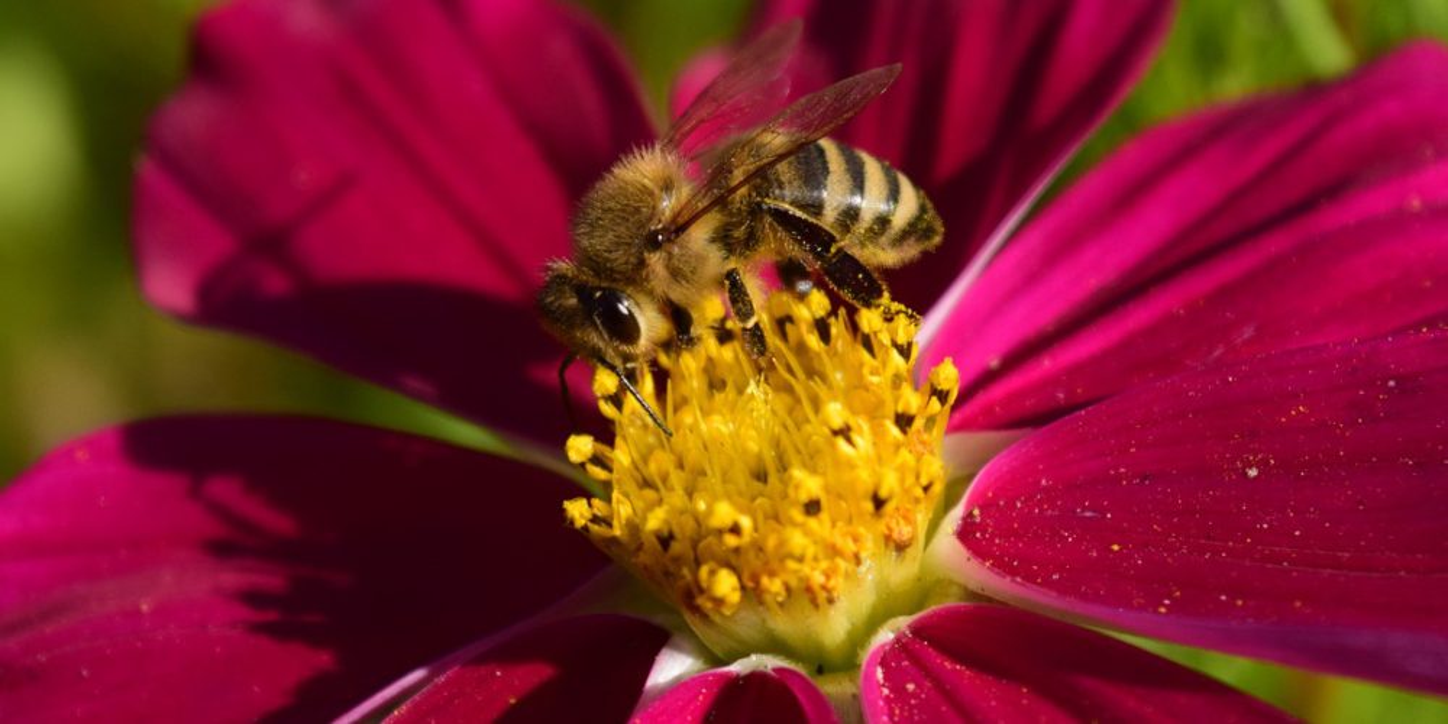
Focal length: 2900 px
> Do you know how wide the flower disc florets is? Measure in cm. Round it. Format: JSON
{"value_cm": 1}
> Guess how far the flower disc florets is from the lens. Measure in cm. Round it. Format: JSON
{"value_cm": 8}
